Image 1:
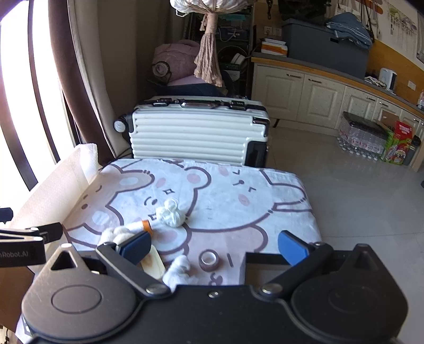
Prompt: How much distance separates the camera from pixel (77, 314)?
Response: approximately 3.6 cm

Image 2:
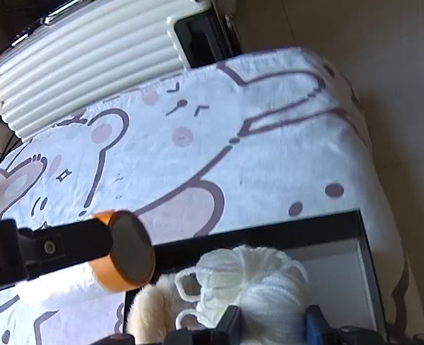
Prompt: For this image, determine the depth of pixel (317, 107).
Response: approximately 44.6 cm

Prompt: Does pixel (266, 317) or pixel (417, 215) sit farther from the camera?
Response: pixel (417, 215)

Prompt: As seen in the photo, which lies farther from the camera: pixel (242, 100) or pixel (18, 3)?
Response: pixel (18, 3)

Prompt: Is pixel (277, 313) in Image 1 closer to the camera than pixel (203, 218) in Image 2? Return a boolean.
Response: true

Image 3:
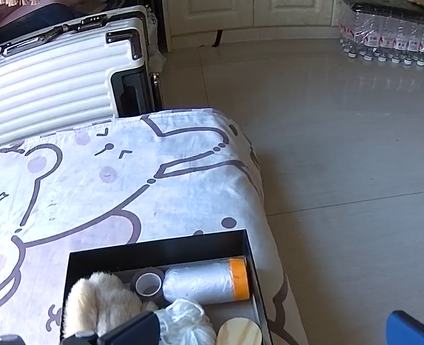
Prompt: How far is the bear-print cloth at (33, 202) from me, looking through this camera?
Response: approximately 54.1 cm

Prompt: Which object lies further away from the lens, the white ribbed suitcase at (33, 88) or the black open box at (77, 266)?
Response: the white ribbed suitcase

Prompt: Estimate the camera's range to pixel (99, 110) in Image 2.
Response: approximately 62.9 cm

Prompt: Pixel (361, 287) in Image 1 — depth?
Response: approximately 4.7 cm

